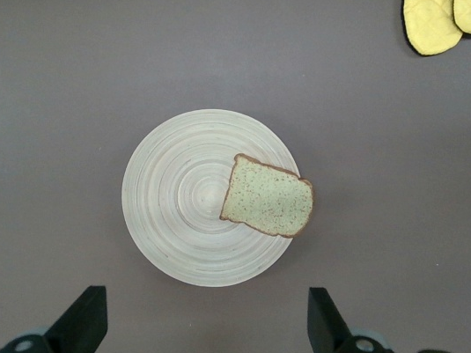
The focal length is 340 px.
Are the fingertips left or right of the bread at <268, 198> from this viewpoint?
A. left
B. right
A
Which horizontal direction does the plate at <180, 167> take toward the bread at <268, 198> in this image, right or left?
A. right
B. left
A
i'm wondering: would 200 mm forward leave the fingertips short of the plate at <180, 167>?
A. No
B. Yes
B
